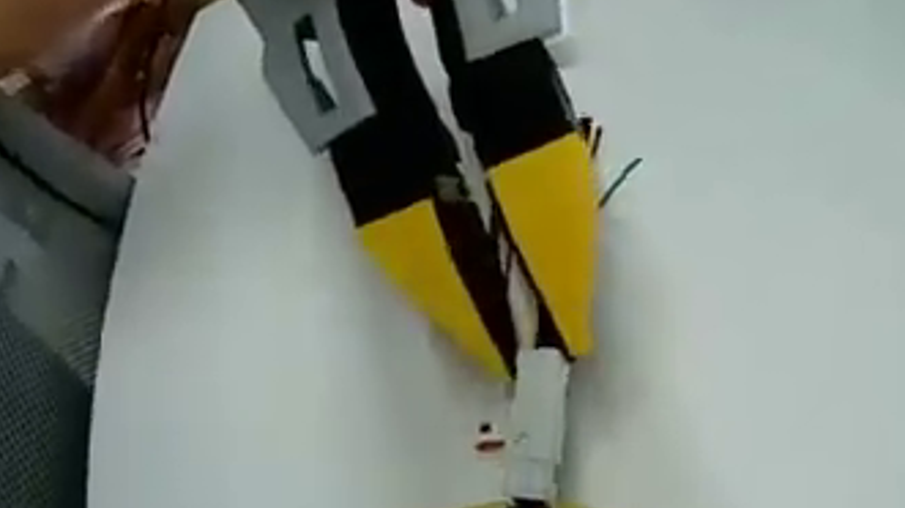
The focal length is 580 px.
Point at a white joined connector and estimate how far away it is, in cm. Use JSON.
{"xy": [539, 383], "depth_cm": 13.5}
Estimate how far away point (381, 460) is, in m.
0.162
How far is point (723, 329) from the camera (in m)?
0.162
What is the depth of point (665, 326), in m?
0.168
